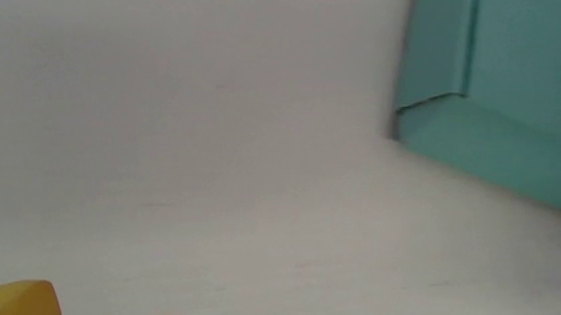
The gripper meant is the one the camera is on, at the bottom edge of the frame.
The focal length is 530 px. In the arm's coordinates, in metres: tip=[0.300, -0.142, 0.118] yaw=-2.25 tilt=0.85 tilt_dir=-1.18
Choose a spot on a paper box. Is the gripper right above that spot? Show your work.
Paper box: pixel (548, 79)
Spot straight below the gripper: (180, 280)
Gap right in the image ≈ 0.130 m
Gap up in the image ≈ 0.078 m
Image right, in the arm's axes = (cos(yaw), sin(yaw)) = (cos(-2.25), sin(-2.25)) = (-0.628, -0.778)
Image up, in the arm's axes = (-sin(yaw), cos(yaw)) = (0.778, -0.628)
Move = gap right * image right + gap up * image up = 0.130 * (-0.628, -0.778) + 0.078 * (0.778, -0.628) = (-0.021, -0.150) m
Target = tip + move = (0.300, -0.142) + (-0.021, -0.150) = (0.279, -0.292) m
Length of the move = sqrt((-0.021)^2 + (-0.150)^2) = 0.151 m
Lined up (within 0.02 m)? 0.151 >= 0.02, so no
